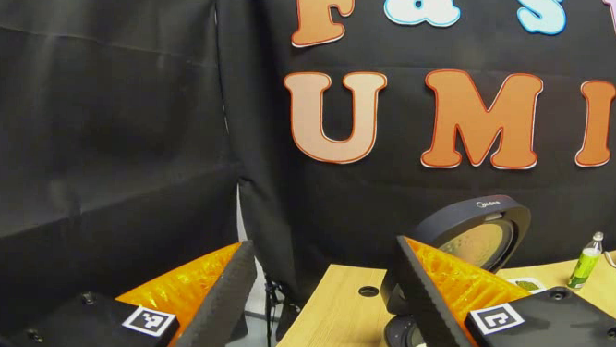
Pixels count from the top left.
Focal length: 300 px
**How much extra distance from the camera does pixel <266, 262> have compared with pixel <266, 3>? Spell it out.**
thirty-six centimetres

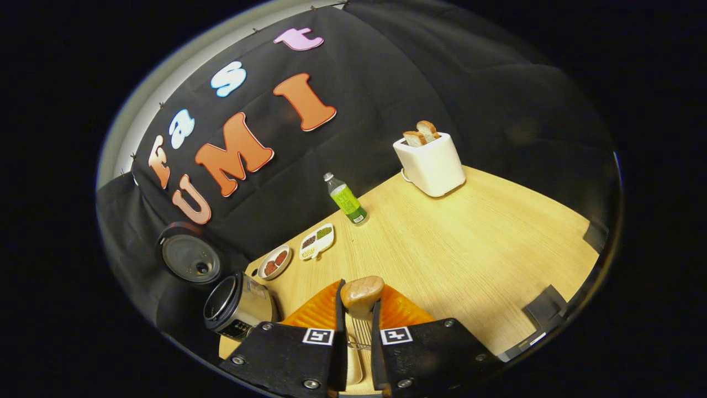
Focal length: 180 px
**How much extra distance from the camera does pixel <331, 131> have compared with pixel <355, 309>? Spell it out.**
fifty-two centimetres

